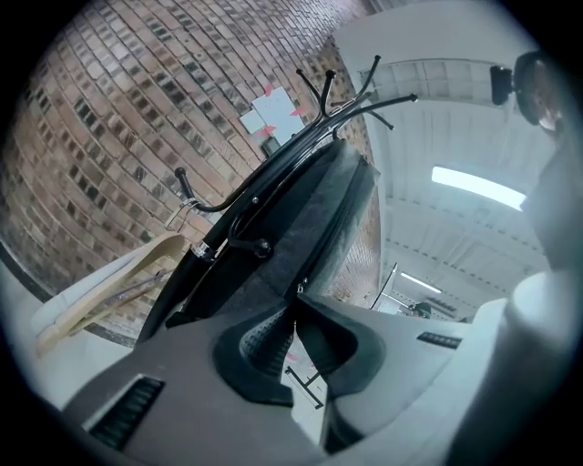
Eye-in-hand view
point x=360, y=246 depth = 185 cm
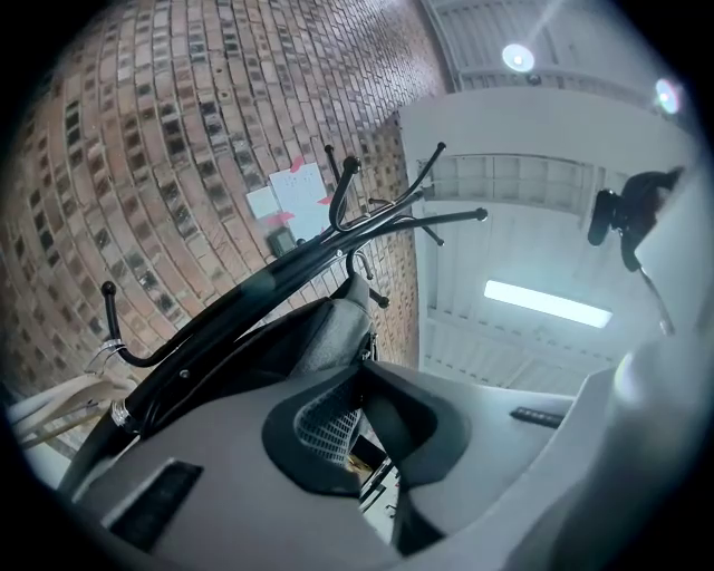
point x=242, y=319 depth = 17 cm
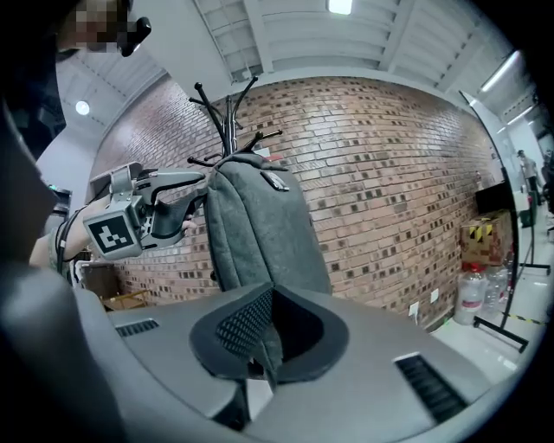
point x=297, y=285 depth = 18 cm
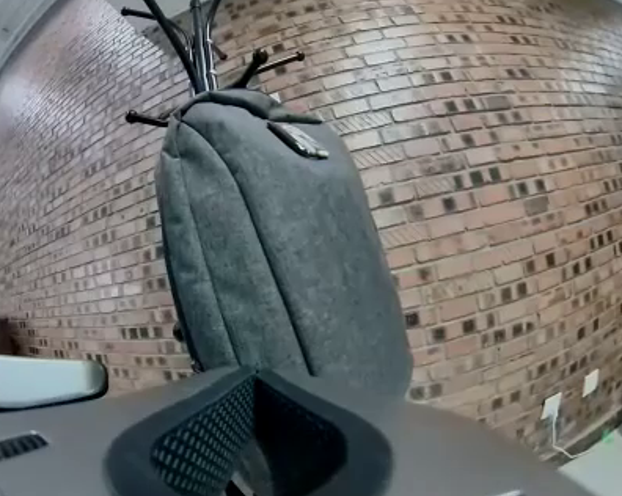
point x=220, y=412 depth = 7 cm
